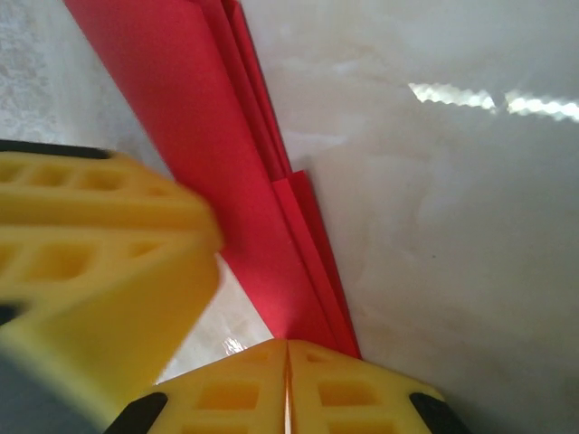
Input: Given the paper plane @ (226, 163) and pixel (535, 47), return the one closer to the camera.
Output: pixel (535, 47)
